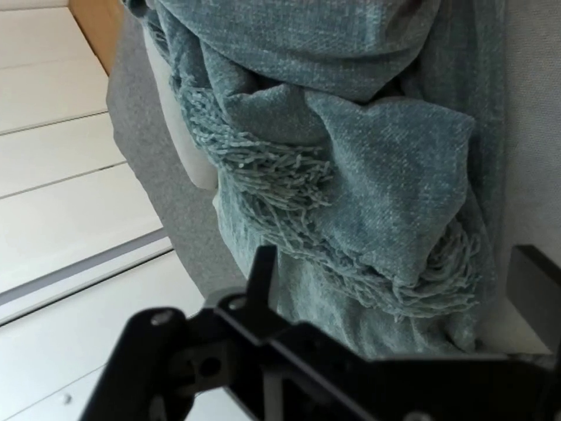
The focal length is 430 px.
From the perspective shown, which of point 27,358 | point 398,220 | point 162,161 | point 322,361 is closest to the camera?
point 322,361

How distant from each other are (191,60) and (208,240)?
35.41 inches

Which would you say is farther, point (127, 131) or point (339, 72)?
point (127, 131)

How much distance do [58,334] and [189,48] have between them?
7.229ft

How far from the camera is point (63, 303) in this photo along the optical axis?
2.24m

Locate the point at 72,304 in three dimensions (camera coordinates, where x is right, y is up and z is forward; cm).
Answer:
(-104.6, -47.4, 225.0)

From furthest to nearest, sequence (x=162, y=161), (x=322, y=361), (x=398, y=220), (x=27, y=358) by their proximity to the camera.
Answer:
(x=27, y=358)
(x=162, y=161)
(x=398, y=220)
(x=322, y=361)

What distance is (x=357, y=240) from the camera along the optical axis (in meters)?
0.31

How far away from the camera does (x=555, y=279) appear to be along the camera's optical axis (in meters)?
0.12

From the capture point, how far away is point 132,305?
2370 millimetres

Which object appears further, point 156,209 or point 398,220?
point 156,209

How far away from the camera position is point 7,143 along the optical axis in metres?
2.41

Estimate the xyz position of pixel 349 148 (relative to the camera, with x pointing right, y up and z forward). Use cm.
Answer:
(4.7, 4.2, 29.0)

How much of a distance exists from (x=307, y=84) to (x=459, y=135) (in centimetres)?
11.1

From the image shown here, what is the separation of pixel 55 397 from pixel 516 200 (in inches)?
91.68

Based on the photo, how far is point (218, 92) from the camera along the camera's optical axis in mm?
325

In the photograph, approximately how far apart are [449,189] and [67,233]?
2419mm

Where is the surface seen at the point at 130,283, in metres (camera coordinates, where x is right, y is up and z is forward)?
(-0.814, -0.398, 2.410)

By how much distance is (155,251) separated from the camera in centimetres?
251.5

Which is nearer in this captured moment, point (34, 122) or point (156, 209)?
point (156, 209)

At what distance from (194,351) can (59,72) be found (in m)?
3.04

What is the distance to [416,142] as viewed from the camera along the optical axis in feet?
0.89

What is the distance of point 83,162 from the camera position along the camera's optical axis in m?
2.55
